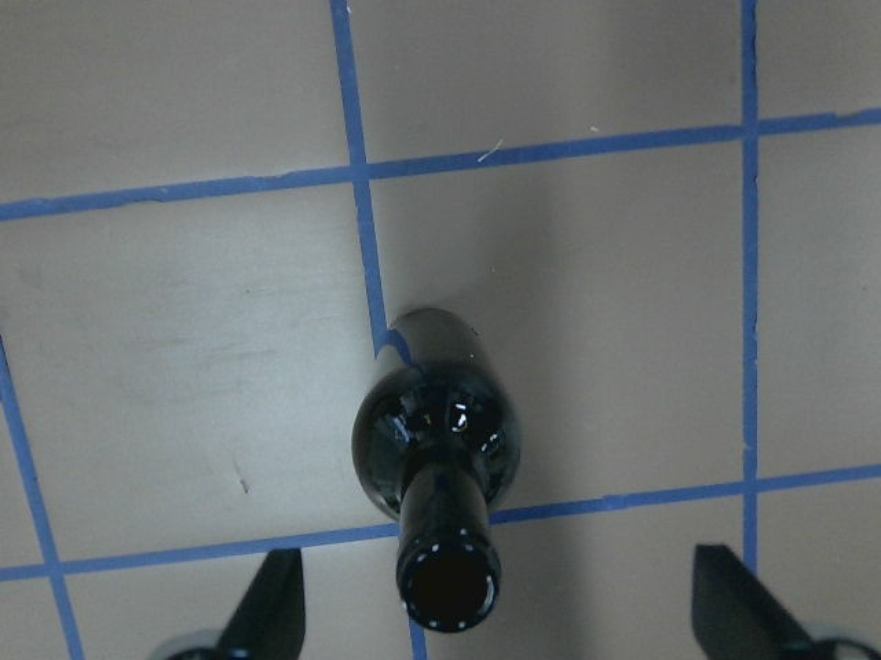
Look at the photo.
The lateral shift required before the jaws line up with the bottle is 1.6 cm left.
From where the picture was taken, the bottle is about 24.1 cm away.
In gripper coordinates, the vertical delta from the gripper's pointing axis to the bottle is 0.9 cm up.
